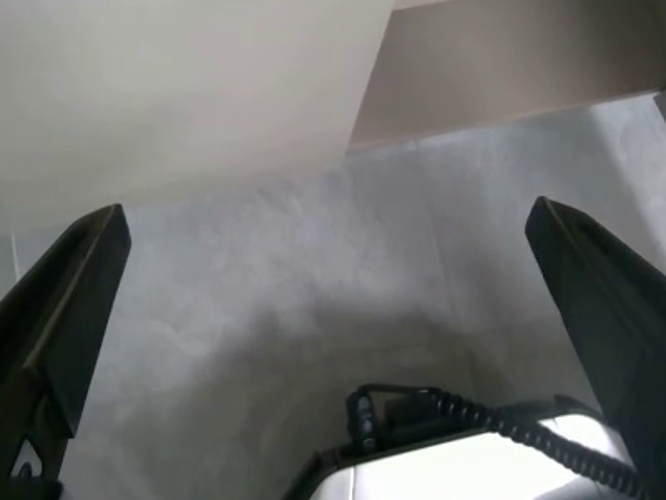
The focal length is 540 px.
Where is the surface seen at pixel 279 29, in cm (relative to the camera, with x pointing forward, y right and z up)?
(30.9, -3.1, 12.7)

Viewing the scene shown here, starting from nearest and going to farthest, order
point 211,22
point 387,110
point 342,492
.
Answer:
point 211,22, point 342,492, point 387,110

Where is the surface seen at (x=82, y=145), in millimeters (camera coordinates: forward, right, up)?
(407, -195, 81)

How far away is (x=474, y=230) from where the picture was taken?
30.14 inches

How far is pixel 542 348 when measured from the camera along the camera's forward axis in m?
0.754

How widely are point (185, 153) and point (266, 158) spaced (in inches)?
3.65

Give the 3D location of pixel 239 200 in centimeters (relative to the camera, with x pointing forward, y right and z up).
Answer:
(73.8, -12.8, 6.8)

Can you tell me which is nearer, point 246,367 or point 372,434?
point 372,434

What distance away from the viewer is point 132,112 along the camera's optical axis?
1.207 ft

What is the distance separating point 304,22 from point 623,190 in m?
0.643

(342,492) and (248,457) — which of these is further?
(248,457)

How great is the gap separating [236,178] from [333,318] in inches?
9.55

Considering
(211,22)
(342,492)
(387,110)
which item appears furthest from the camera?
(387,110)

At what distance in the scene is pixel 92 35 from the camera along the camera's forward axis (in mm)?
270

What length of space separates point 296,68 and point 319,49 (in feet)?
0.088

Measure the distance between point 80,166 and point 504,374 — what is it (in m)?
0.583

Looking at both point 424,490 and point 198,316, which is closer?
point 424,490

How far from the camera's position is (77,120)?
0.359 m

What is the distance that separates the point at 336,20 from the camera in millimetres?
317

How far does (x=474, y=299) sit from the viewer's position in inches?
29.67

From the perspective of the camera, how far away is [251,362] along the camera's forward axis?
71.3 centimetres

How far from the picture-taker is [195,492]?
0.686 m

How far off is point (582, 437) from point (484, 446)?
86 millimetres
